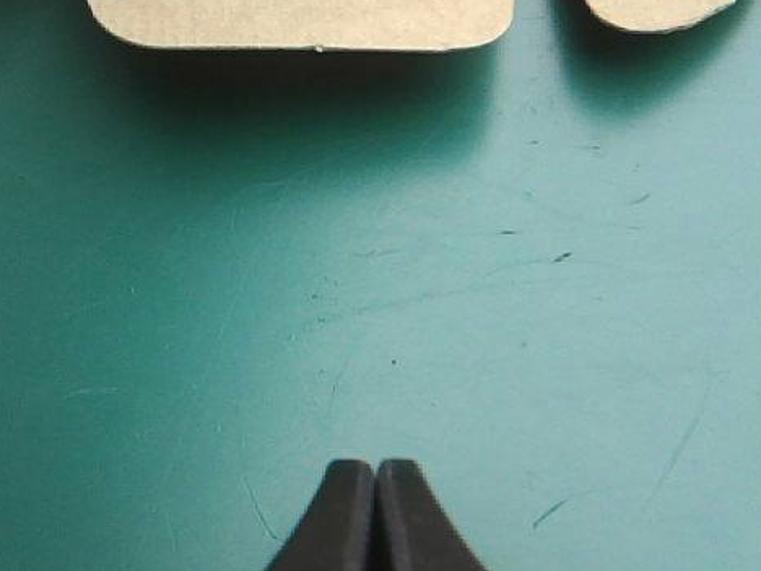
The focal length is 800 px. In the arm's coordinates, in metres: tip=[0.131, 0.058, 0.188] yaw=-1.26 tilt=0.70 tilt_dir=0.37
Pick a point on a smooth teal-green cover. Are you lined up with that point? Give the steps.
Smooth teal-green cover: at (566, 265)
Spot straight below the gripper: (384, 551)
Error right in the image ≈ 0.057 m
Error up in the image ≈ 0.087 m
Image right, in the arm's axes = (cos(yaw), sin(yaw)) = (cos(-1.26), sin(-1.26)) = (0.306, -0.952)
Image up, in the arm's axes = (-sin(yaw), cos(yaw)) = (0.952, 0.306)
Move = error right × image right + error up × image up = 0.057 × (0.306, -0.952) + 0.087 × (0.952, 0.306) = (0.100, -0.028) m
Goal = tip + move = (0.131, 0.058) + (0.100, -0.028) = (0.231, 0.030) m
Distance to move = √(0.100² + (-0.028)²) = 0.104 m
Lined up (within 0.02 m)? 0.104 ≥ 0.02, so no
